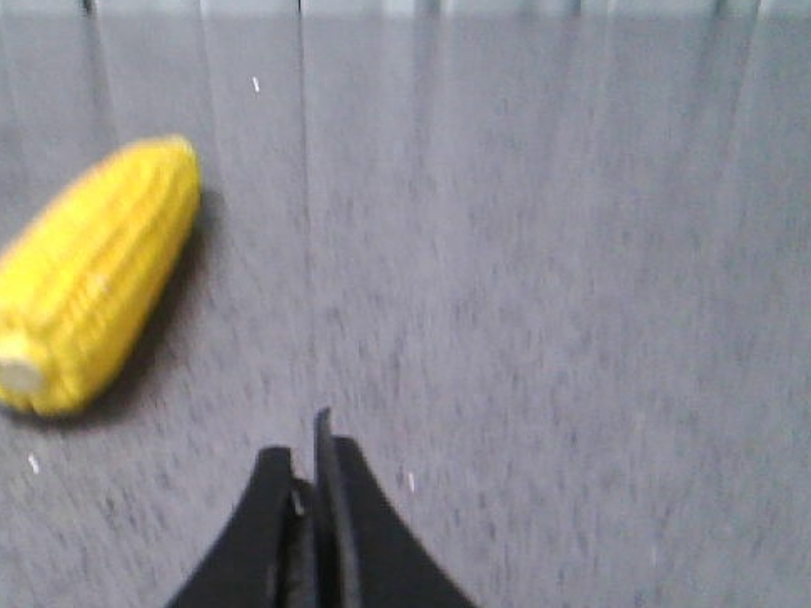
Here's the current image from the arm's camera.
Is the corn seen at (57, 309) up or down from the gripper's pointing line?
down
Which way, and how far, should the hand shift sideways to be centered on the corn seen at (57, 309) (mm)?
left 76 mm
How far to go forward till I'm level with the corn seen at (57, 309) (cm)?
13.3 cm
